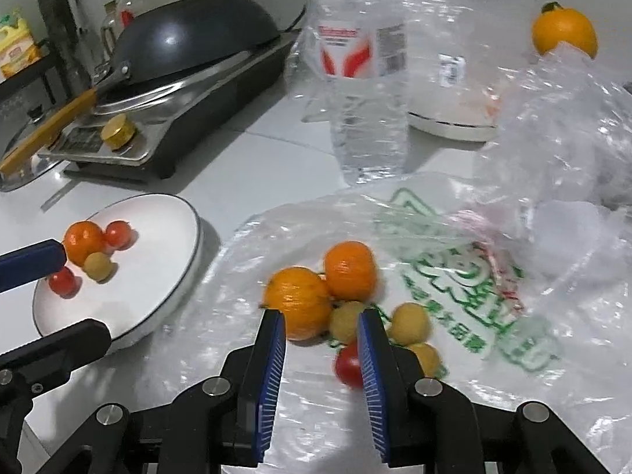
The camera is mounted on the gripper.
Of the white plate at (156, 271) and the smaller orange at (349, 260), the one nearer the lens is the smaller orange.
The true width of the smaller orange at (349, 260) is 33 millimeters.
